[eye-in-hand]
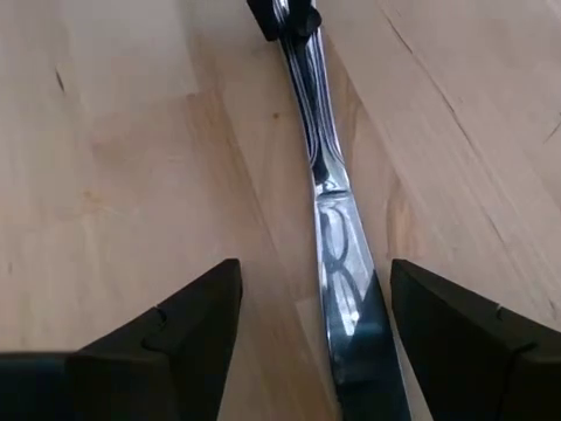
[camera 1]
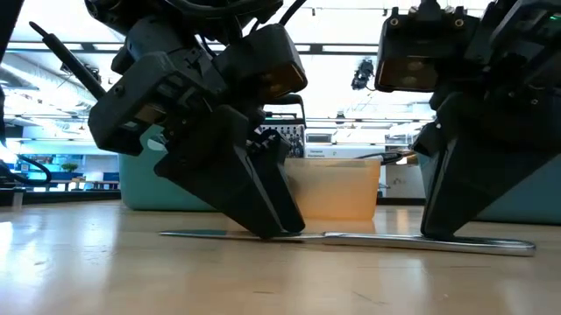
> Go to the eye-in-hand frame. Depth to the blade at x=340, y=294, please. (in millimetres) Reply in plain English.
Roughly 106 mm.
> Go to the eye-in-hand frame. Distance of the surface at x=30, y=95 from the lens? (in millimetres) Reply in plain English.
122 mm from the camera.
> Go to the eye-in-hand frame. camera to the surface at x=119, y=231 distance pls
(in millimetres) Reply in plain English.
About 111 mm from the camera.
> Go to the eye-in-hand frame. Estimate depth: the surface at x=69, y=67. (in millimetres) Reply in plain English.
It's 125 mm away.
